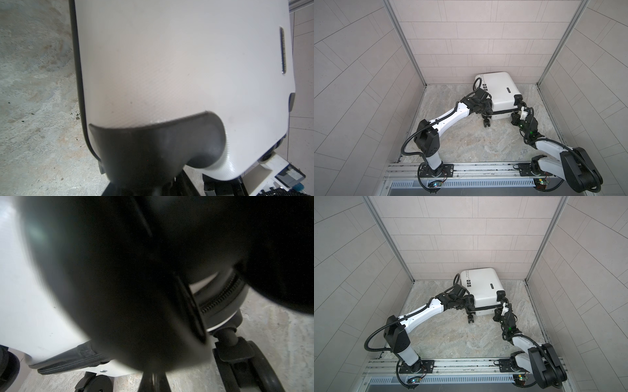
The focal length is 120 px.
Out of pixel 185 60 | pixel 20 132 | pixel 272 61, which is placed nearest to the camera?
pixel 185 60

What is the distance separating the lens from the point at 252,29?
10.1 centimetres

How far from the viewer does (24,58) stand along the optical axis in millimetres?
174

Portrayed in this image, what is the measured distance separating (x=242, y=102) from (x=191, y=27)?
0.203ft

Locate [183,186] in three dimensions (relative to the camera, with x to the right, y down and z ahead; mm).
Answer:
(14, 45, 61)

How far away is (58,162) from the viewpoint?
0.630 ft

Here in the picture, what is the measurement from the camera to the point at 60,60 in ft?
0.657

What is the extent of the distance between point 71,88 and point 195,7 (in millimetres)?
232

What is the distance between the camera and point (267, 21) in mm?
118

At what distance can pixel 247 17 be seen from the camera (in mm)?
97

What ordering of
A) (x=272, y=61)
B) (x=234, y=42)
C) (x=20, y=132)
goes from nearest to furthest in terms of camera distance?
(x=234, y=42), (x=272, y=61), (x=20, y=132)

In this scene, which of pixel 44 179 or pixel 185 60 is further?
pixel 44 179

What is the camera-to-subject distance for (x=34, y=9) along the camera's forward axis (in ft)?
0.604

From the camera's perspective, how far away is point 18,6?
0.568 ft

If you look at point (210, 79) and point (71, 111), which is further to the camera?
point (71, 111)

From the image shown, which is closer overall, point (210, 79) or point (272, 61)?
point (210, 79)

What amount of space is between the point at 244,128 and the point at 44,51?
29.2 centimetres

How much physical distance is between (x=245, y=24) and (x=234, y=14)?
1.5 cm

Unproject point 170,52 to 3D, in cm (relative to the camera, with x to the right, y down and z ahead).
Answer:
(0.6, -2.1, 5.8)

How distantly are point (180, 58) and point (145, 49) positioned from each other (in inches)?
0.70

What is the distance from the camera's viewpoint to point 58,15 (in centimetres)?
20.2

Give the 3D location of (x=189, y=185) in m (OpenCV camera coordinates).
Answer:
(0.018, 0.047, 0.065)

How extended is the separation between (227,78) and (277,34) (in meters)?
0.105
